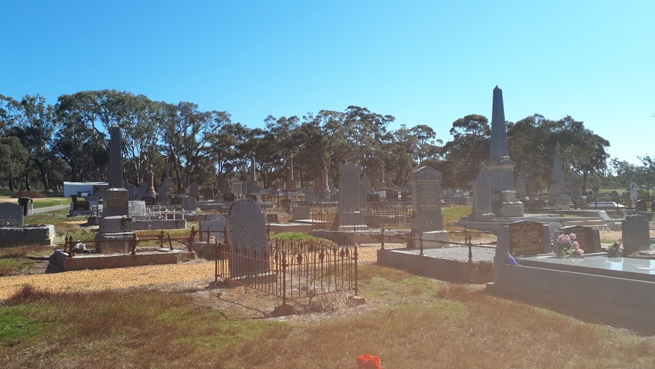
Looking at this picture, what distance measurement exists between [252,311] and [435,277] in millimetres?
4957

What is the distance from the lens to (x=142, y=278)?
36.5 feet

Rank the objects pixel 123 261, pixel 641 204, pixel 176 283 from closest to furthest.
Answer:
pixel 176 283 < pixel 123 261 < pixel 641 204

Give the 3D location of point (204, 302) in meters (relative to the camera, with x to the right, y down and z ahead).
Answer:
(-2.10, 2.01, 8.34)

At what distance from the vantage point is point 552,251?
10406mm

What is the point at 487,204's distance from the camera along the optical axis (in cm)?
2245

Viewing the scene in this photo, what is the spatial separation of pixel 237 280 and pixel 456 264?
482 cm

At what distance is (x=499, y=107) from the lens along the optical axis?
2658cm

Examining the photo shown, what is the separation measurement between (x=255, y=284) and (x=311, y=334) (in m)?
3.39

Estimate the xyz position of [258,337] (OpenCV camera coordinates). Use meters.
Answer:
(-0.87, 1.91, 6.10)

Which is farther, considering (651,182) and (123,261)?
(651,182)

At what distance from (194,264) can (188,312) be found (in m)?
6.13

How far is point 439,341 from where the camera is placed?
587cm

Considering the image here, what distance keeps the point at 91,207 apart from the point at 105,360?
2969 cm

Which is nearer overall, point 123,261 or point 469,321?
point 469,321

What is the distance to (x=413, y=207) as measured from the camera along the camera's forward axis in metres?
15.3

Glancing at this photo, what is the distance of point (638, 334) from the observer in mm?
6473

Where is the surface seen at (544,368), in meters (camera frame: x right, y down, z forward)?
(2.23, 1.89, 5.05)

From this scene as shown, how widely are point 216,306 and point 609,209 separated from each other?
30.8 meters

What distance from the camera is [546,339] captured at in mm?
5992

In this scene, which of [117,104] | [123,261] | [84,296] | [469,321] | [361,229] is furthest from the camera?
[117,104]

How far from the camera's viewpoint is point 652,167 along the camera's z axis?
72938mm

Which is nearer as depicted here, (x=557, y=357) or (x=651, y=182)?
(x=557, y=357)
